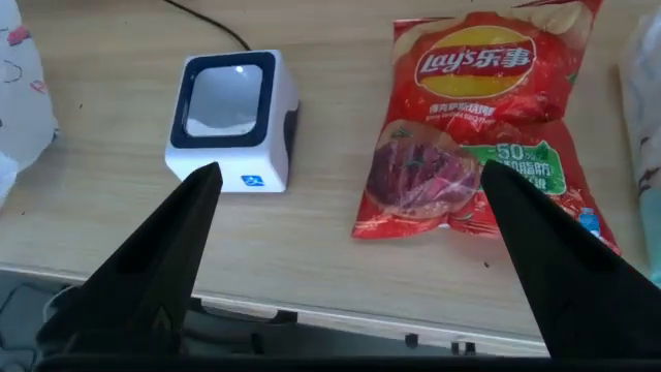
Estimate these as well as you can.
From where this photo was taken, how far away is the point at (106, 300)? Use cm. Relative to the camera, the point at (106, 300) sits at a depth of 6.8 centimeters.
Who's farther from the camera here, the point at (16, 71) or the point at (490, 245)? Given the point at (16, 71) and the point at (490, 245), the farther one from the lens is the point at (16, 71).
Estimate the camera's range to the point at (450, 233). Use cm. The picture puts the point at (450, 233) at a depth of 23.4 centimeters.
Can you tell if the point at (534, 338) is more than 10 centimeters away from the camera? yes
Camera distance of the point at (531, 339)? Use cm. The point at (531, 339) is at a depth of 20.4 centimeters.
